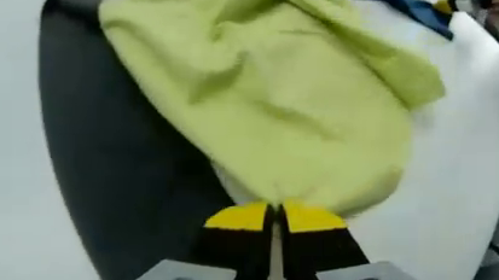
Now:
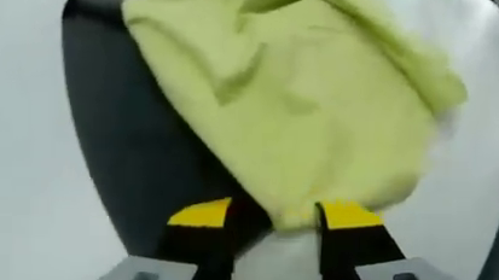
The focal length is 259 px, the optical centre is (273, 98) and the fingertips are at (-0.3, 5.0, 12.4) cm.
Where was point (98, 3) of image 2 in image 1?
[78, 2]
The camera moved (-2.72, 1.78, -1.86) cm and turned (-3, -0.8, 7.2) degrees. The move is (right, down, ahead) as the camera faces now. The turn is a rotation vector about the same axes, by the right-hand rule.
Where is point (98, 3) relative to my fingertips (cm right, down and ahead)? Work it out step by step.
Same point in image 1: (78, 2)
Lens distortion: too large to triangulate
Estimated depth ≈ 21.5 cm
Right of the camera ≈ -18.6 cm
Down from the camera ≈ -10.1 cm
From the fingertips = (right, down, depth) − fingertips = (-18.6, -10.1, 21.5) − (-0.3, 5.0, 12.4) = (-18.3, -15.1, 9.1) cm
If I closed now, would that point be between the fingertips? no
